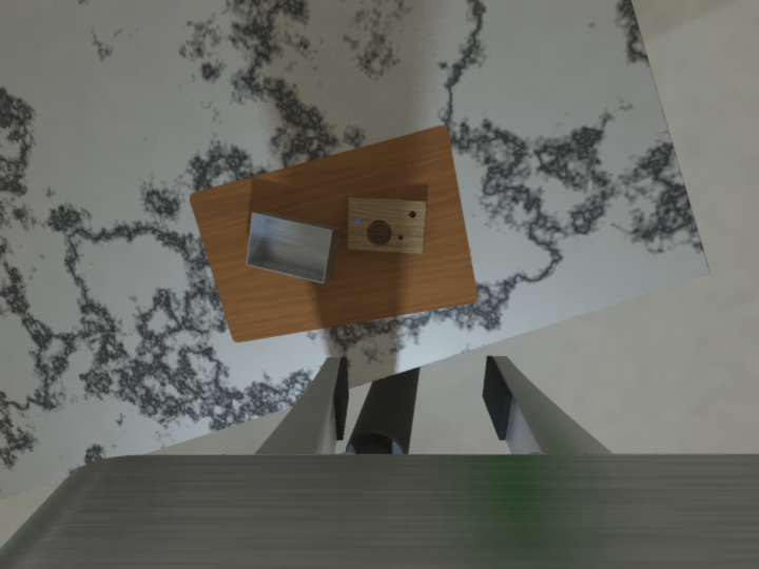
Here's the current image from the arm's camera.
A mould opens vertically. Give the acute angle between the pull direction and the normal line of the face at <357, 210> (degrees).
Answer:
0 degrees.
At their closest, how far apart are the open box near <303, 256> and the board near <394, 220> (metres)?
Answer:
0.013 meters.
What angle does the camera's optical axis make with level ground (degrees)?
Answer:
75 degrees.
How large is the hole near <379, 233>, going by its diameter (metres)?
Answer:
0.032 meters.
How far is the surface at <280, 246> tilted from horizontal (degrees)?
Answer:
0 degrees.
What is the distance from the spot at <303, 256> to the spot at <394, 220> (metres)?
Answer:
0.137 meters.
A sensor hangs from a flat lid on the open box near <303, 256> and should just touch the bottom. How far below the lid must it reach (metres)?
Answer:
0.038 meters.
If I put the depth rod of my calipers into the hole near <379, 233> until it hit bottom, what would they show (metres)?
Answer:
0.017 meters.
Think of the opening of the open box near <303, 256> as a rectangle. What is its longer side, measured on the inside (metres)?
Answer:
0.102 meters.
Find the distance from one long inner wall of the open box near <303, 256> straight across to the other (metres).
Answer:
0.064 meters.
